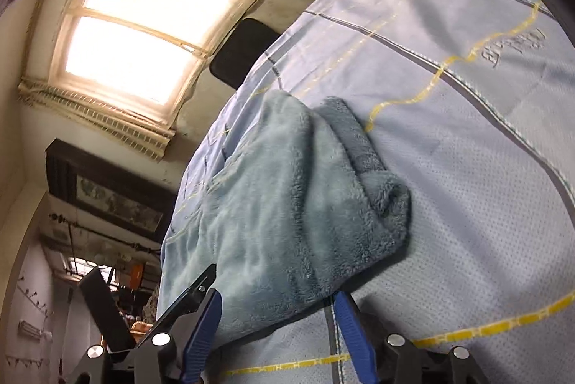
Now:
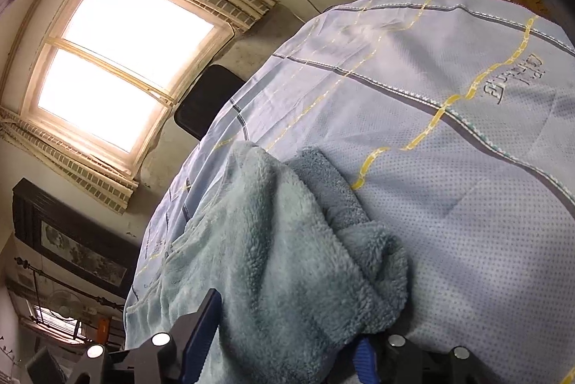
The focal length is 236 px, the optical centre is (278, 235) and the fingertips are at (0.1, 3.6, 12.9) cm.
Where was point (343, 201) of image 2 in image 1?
[361, 147]
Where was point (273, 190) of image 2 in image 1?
[311, 135]
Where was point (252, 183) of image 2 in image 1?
[294, 128]
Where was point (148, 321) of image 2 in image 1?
[187, 247]
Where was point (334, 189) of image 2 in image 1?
[351, 134]
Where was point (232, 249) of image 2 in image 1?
[271, 175]
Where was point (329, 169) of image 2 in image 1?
[348, 116]
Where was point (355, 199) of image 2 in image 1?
[369, 144]
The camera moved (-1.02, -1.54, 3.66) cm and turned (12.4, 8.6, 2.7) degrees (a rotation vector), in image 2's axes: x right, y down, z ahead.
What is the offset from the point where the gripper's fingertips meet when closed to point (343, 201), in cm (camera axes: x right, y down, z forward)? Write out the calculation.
In image 1: (361, 147)
Lens distortion: too large to triangulate
Depth by eye ≈ 12.3 cm
Right of the camera = (x - centre x) · depth / focal length = (343 - 278) · 12.3 / 236 = 3.4 cm
Down from the camera = (y - centre y) · depth / focal length = (201 - 235) · 12.3 / 236 = -1.8 cm
Offset = (right, down, depth) - fingertips = (3.4, -1.8, 12.3) - (0.1, 3.6, 12.9) = (3.3, -5.4, -0.6) cm
Is that point where the fingertips would close? no
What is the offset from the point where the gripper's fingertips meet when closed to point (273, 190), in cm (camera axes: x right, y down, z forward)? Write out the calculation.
In image 1: (311, 135)
Lens distortion: small
Without the rotation = (311, 135) rotated by (-12.4, -8.6, -2.7) degrees = (271, 191)
Disparity in x = 271 - 273 = -2 px, too small to triangulate
Depth by eye ≈ 13.2 cm
Right of the camera = (x - centre x) · depth / focal length = (273 - 278) · 13.2 / 236 = -0.3 cm
Down from the camera = (y - centre y) · depth / focal length = (190 - 235) · 13.2 / 236 = -2.5 cm
Offset = (right, down, depth) - fingertips = (-0.3, -2.5, 13.2) - (0.1, 3.6, 12.9) = (-0.4, -6.1, 0.3) cm
Is that point where the fingertips would close? no
